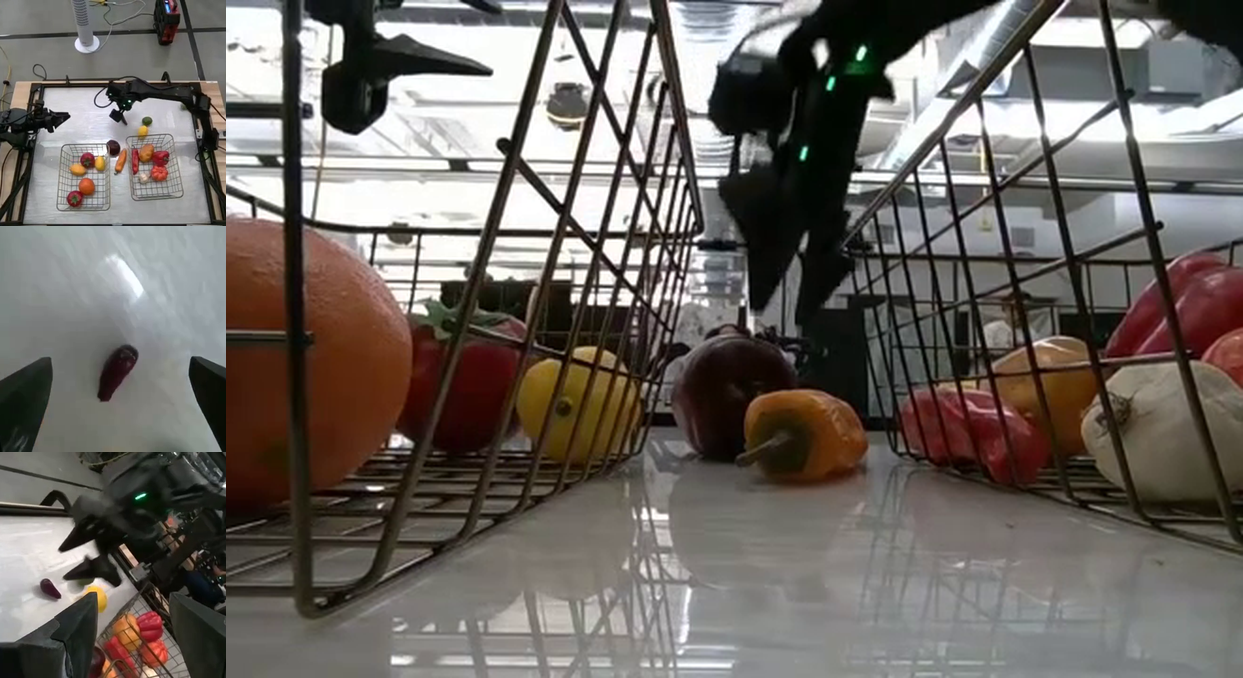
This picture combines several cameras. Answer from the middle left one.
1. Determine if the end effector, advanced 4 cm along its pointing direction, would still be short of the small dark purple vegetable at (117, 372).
yes
